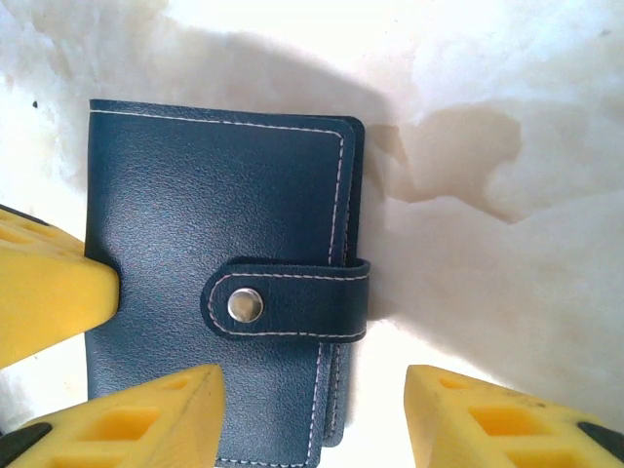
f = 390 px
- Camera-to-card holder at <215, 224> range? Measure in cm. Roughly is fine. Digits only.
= 11
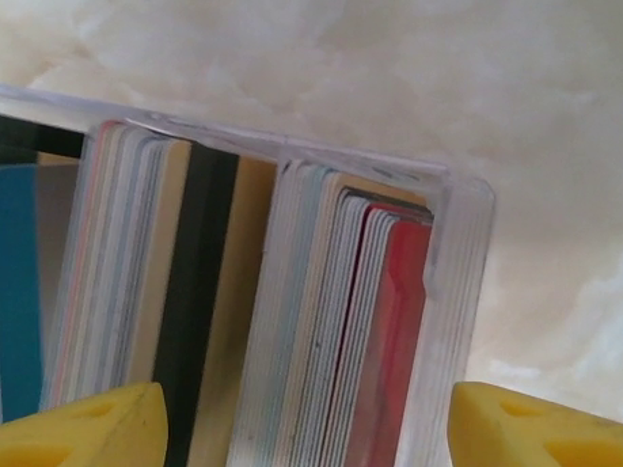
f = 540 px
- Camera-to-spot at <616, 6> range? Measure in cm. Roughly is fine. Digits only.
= 14
